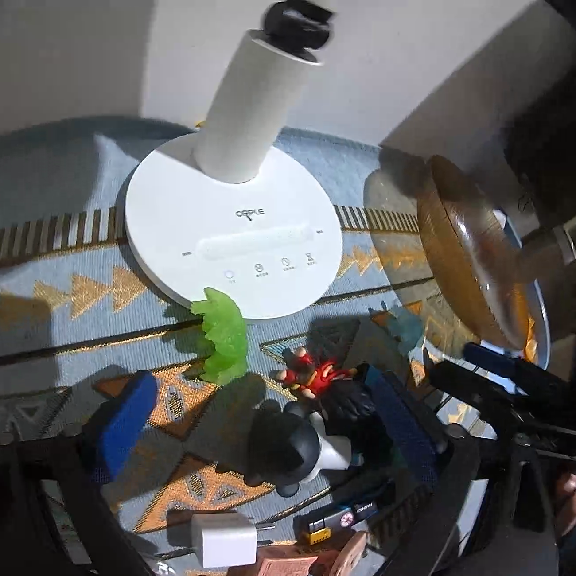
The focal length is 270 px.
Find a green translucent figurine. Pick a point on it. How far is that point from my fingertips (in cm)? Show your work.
Where the fingertips would meet: pixel (262, 366), depth ~ 13.1 cm
Green translucent figurine: pixel (222, 322), depth ~ 13.1 cm
Ahead = object depth - fingertip depth = 13.1 - 13.1 = 0.0 cm
Right of the fingertips ~ -1.9 cm
Down from the fingertips ~ -2.1 cm
Straight-line distance = sqrt(ahead**2 + right**2 + down**2) = sqrt(0.0**2 + (-1.9)**2 + (-2.1)**2) = 2.8 cm
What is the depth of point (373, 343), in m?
0.20
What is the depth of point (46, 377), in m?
0.11
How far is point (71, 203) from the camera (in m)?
0.14
